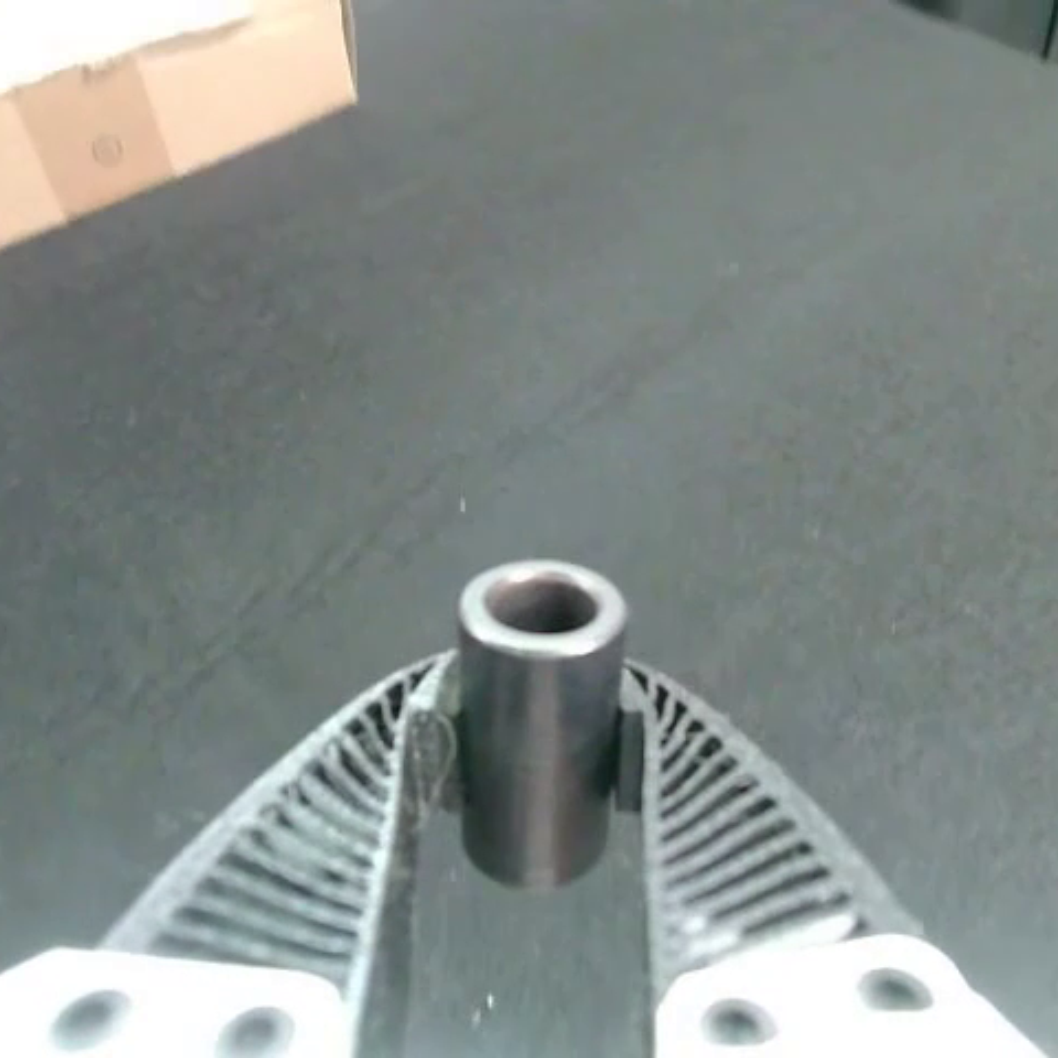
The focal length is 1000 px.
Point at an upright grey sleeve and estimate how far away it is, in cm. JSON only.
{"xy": [532, 686], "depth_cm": 11.2}
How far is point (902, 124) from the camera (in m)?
0.40
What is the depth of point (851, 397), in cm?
30.6
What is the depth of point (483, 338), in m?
0.32
